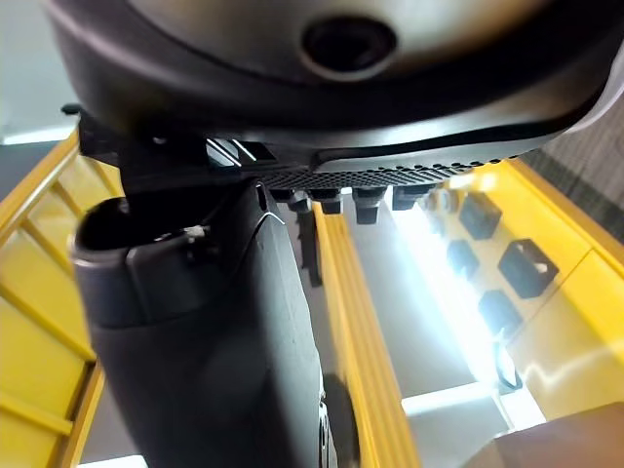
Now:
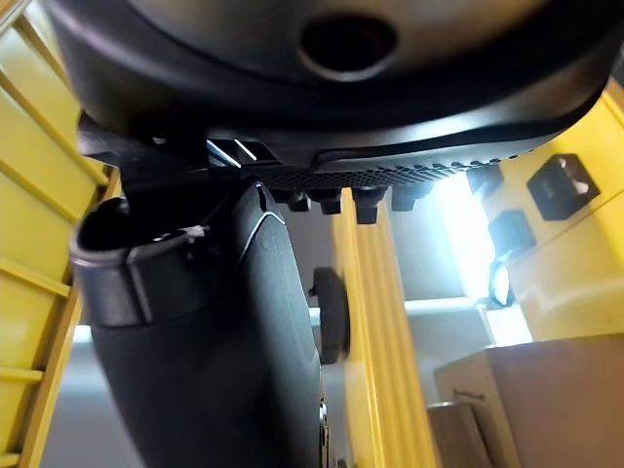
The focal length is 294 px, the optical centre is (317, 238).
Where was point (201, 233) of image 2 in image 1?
on the gripper
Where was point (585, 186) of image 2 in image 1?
[544, 266]
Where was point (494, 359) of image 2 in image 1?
[505, 447]
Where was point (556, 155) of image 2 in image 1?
[513, 241]
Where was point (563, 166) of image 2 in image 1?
[521, 250]
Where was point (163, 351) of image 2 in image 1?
on the gripper
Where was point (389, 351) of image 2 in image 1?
[394, 452]
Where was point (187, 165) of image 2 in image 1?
on the gripper
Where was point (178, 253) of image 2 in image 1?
on the gripper
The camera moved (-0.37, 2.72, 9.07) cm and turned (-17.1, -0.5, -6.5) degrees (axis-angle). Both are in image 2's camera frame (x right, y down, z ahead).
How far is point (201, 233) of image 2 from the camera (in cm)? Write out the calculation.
Same point in image 1: it moves with the camera, so can't triangulate
Estimated depth ≈ 5.0 cm
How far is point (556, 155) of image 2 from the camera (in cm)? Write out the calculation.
Same point in image 1: (513, 241)
Lens distortion: small
Without the rotation = (513, 241) rotated by (17.1, 0.5, 6.5) degrees = (526, 175)
Parallax in x = 526 − 556 = -30 px
Pixels from centre = 526 − 317 = 209 px
Depth = (focal length × move right − pixels from centre × move ahead) / parallax = (294 × (-0.37) − 209 × 9.07) / (-30) = (-108.78 − 1895.63) / (-30) = -2004.41 / (-30) = 66.8 cm
